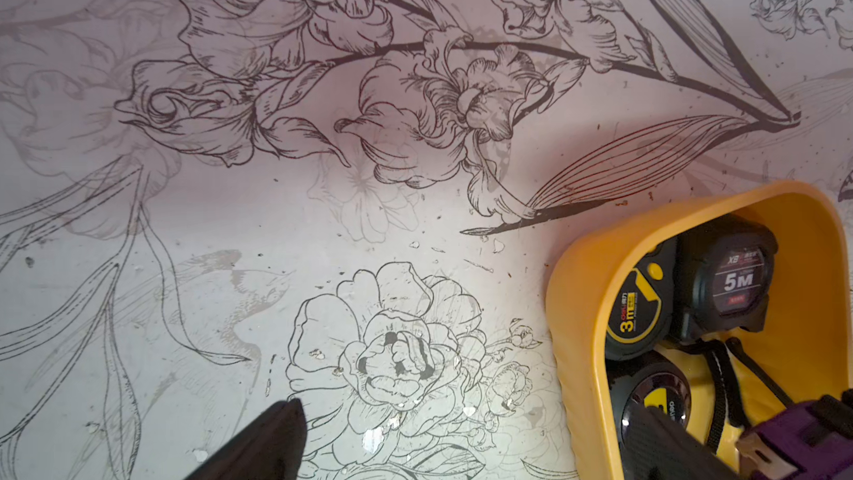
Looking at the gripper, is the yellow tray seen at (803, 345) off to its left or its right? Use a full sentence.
With the gripper as reference, the yellow tray sits to the right.
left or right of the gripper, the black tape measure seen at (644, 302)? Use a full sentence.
The lateral correction needed for the black tape measure seen at (644, 302) is to the right.
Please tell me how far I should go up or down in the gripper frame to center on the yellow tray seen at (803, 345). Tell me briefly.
Go 6.9 cm down.
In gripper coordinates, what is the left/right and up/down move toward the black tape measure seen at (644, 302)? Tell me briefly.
Go 9.4 cm to the right and 3.1 cm down.
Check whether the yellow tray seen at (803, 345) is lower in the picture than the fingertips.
No.
